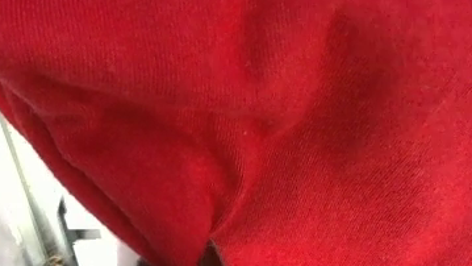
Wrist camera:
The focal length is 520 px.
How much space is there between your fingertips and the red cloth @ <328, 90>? 6.2 cm.
